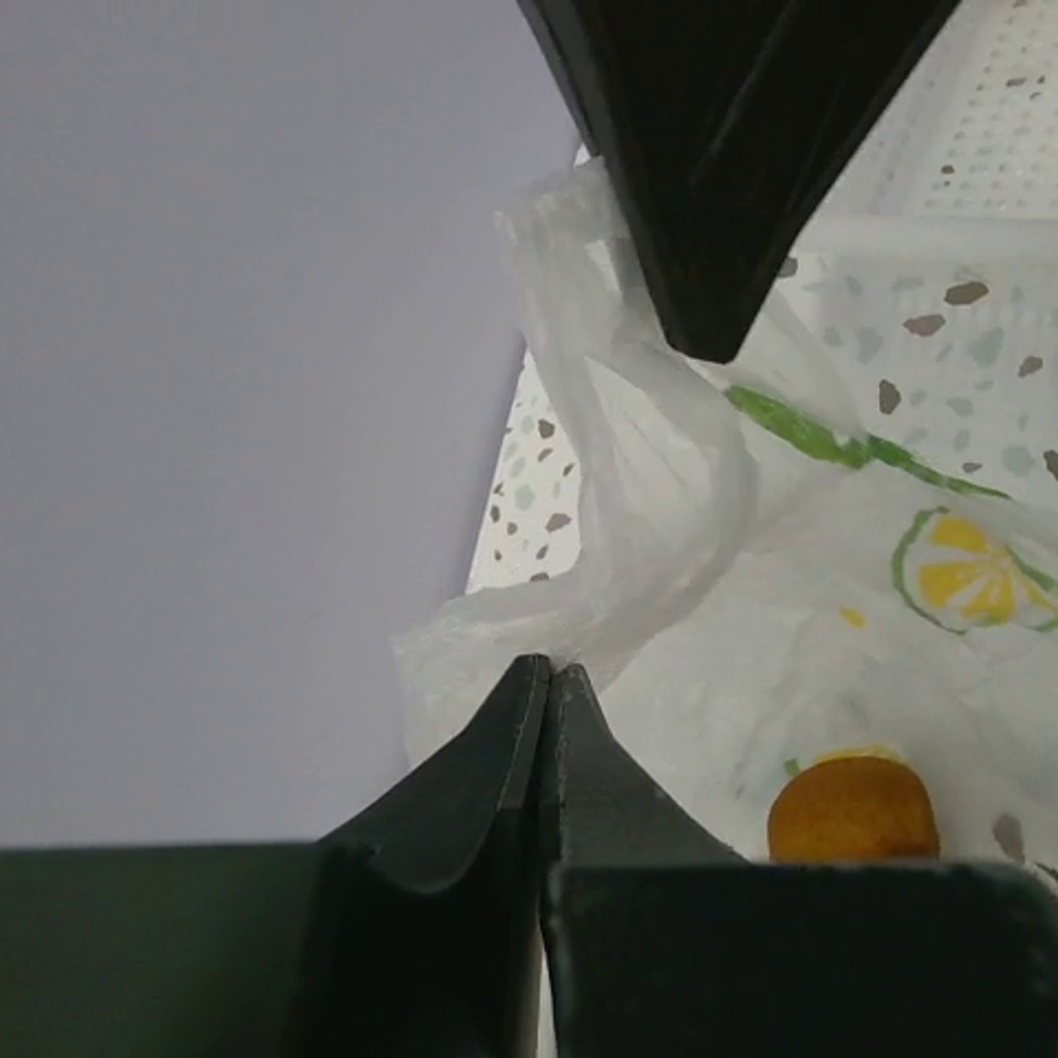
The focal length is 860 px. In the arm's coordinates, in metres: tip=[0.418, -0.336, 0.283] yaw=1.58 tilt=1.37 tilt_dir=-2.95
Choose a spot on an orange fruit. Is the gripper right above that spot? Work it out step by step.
Orange fruit: pixel (851, 807)
Where the gripper would land: (1032, 826)
Error right in the image ≈ -0.057 m
Error up in the image ≈ 0.010 m
Image right, in the arm's axes = (cos(yaw), sin(yaw)) = (cos(1.58), sin(1.58)) = (-0.009, 1.000)
Image up, in the arm's axes = (-sin(yaw), cos(yaw)) = (-1.000, -0.009)
Move = error right * image right + error up * image up = -0.057 * (-0.009, 1.000) + 0.010 * (-1.000, -0.009) = (-0.009, -0.057) m
Goal = tip + move = (0.418, -0.336) + (-0.009, -0.057) = (0.409, -0.393) m
Distance to move = sqrt((-0.009)^2 + (-0.057)^2) = 0.058 m
Lined up (within 0.02 m)? 0.058 >= 0.02, so no
